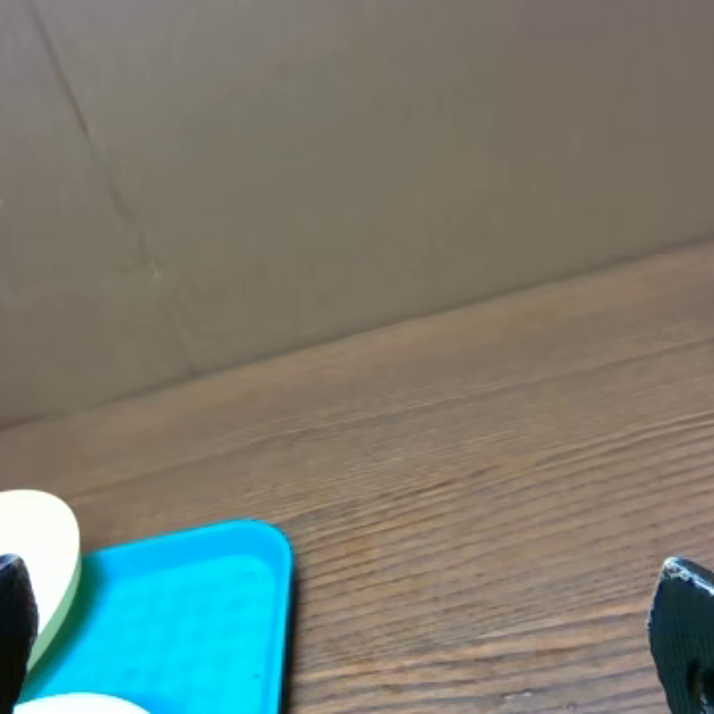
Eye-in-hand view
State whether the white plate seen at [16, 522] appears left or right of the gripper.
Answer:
Left.
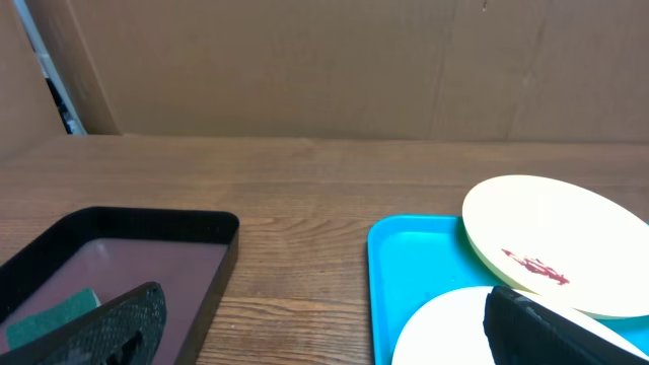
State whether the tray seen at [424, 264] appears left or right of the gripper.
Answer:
Right.
